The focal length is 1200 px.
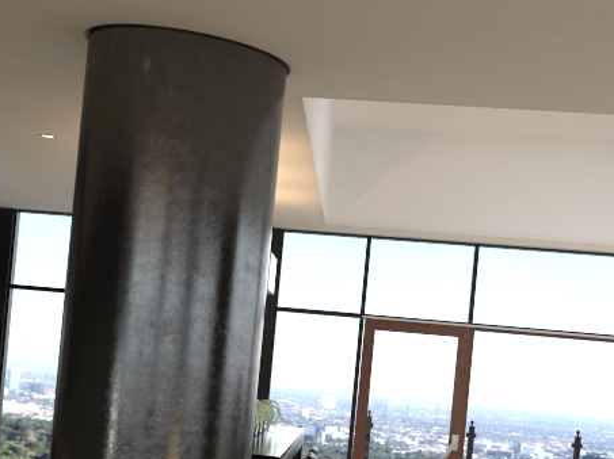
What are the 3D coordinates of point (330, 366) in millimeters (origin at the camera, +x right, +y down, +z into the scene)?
(202, 1207, 10585)

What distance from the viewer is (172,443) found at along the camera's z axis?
4.40 m

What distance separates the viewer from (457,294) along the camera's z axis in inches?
418

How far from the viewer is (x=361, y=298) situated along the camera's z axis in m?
10.6

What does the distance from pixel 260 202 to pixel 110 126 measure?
2.24ft

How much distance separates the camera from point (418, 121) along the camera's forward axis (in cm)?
1001

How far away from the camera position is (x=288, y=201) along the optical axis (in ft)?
29.2

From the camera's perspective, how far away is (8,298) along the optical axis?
422 inches

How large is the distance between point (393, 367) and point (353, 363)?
36 cm

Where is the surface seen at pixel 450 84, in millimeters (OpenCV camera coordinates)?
(577, -584, 5086)

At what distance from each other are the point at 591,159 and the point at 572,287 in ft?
3.84

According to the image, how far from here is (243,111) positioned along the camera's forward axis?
4663 millimetres

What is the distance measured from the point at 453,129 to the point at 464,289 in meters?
1.44

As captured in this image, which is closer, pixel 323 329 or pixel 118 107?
pixel 118 107

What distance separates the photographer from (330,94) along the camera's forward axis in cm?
540

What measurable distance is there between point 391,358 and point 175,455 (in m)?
6.21

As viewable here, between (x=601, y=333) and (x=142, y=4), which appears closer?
(x=142, y=4)

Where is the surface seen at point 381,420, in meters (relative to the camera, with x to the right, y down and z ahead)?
(0.65, 1.66, 10.43)

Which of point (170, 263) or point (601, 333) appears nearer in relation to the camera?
point (170, 263)

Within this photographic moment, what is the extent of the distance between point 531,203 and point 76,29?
6.12 m

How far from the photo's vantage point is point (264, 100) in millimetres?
4772
